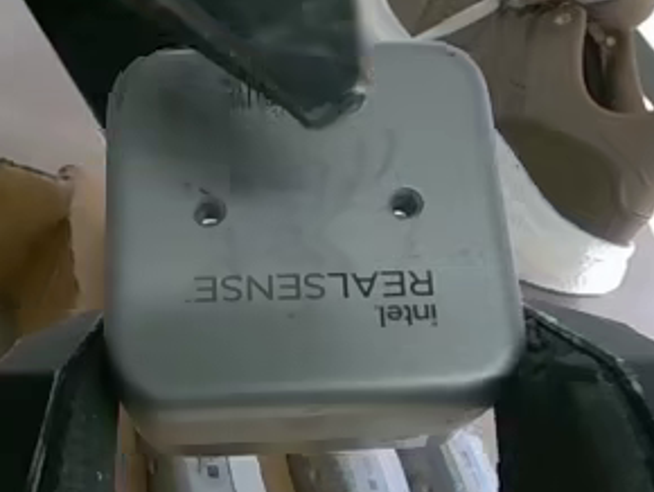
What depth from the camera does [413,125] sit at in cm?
9.9

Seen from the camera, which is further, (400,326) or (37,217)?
(37,217)

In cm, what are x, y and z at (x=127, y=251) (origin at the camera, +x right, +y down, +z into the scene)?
(-2.0, 0.0, 9.1)

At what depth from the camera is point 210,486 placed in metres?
0.205

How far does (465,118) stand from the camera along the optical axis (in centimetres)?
10.0

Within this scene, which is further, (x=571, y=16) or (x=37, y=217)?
(x=571, y=16)

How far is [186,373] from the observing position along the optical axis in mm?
87

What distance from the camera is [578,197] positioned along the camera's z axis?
0.426 metres

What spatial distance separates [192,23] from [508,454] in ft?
0.178

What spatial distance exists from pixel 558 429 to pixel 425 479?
184mm

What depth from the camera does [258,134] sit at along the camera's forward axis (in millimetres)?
97

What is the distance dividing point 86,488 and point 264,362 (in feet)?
0.069

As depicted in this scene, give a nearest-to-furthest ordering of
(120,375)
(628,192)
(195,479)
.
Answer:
(120,375)
(195,479)
(628,192)

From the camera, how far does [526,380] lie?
0.090 metres

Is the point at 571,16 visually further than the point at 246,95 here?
Yes

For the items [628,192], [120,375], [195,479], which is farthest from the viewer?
[628,192]

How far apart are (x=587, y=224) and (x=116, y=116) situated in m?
0.359

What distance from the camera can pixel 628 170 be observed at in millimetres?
423

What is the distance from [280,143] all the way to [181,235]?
0.015 meters

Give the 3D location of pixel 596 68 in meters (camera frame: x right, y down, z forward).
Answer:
(0.130, -0.086, 0.456)

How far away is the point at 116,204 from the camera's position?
0.305ft

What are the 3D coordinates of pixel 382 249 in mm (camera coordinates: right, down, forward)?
(5, 0, 93)
